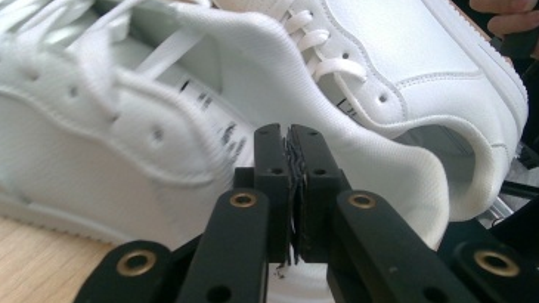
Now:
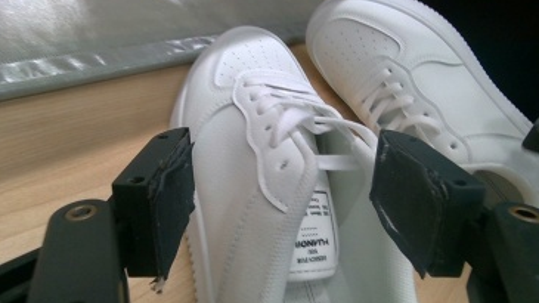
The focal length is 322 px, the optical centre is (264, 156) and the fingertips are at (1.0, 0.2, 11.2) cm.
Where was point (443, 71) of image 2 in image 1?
out of view
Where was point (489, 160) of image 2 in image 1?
[431, 112]
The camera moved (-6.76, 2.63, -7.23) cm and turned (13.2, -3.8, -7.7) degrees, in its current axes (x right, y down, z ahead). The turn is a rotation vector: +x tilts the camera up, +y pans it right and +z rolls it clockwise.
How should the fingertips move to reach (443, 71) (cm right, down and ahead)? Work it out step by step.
In image 1: out of view, so can't triangulate
Depth ≈ 26.4 cm
Right of the camera ≈ 14.9 cm
Down from the camera ≈ -7.1 cm
From the fingertips = (right, down, depth) - fingertips = (14.9, -7.1, 26.4) - (1.0, 0.2, 11.2) = (13.9, -7.3, 15.2) cm
Would the fingertips close on that exact spot? no
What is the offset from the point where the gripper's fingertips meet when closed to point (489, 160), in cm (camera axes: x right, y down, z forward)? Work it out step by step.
In image 1: (431, 112)
Lens distortion: small
Corrected for the turn = (431, 112) rotated by (-13.2, 3.8, 7.7) degrees = (459, 211)
Shift in y = 211 - 160 = 51 px
Pixels from centre = 211 - 156 = 55 px
Depth = (focal length · move down - pixels from centre · move ahead) / shift = (322 · 2.63 - 55 · (-7.23)) / 51 = (846.86 - (-397.65)) / 51 = 1244.51 / 51 = 24.4 cm
Right of the camera ≈ 17.3 cm
Down from the camera ≈ 0.3 cm
From the fingertips = (right, down, depth) - fingertips = (17.3, 0.3, 24.4) - (1.0, 0.2, 11.2) = (16.3, 0.1, 13.2) cm
Would the fingertips close on that exact spot? no
